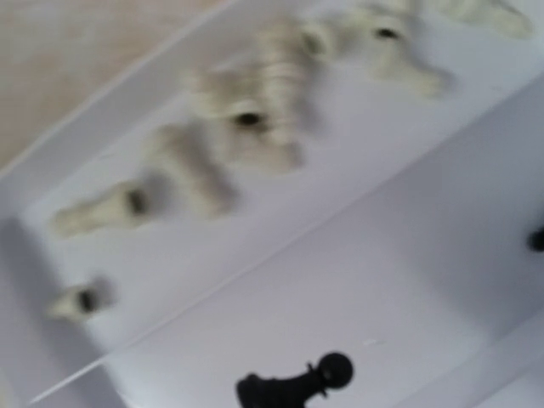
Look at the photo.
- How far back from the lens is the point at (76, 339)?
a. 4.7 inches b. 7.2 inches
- b
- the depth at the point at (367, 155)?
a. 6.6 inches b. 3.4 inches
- a
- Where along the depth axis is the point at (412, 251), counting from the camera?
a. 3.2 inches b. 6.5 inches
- b
